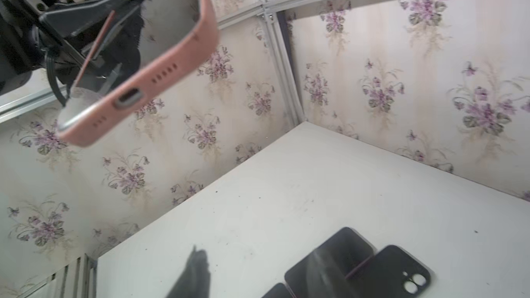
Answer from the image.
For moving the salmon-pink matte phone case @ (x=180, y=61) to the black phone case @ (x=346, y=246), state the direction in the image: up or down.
down
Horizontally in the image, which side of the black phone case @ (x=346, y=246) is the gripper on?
left
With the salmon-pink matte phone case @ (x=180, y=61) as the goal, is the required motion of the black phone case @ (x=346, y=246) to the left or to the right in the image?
left
